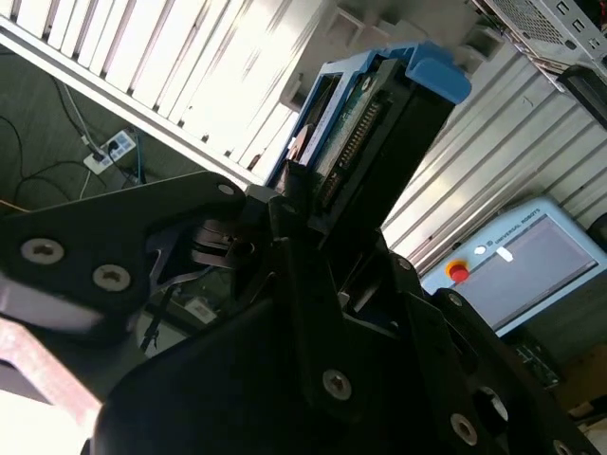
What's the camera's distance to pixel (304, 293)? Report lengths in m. 0.081 meters.
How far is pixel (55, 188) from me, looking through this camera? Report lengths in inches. Estimated at 61.4 inches.
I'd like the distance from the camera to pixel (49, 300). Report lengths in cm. Its depth is about 6.1 centimeters.
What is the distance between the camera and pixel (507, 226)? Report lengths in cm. Around 58.2 centimeters.
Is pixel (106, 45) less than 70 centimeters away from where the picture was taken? Yep
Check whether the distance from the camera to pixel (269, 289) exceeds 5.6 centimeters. Yep
